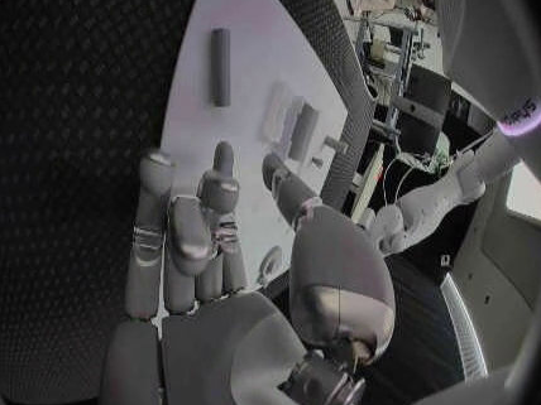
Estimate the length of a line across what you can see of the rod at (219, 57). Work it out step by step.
Actual size ≈ 5.1 cm
Endpoints: (219, 28), (219, 106)
Size in pixels = 106 - 28 = 78 px
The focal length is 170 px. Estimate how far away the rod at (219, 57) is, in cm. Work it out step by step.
Depth = focal length · actual size / size in pixels = 170 · 5.1 / 78 = 11.1 cm
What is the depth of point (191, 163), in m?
0.150
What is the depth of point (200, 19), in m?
0.102
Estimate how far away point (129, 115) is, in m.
0.104
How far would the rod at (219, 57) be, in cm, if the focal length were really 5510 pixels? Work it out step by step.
Depth = focal length · actual size / size in pixels = 5510 · 5.1 / 78 = 360.3 cm
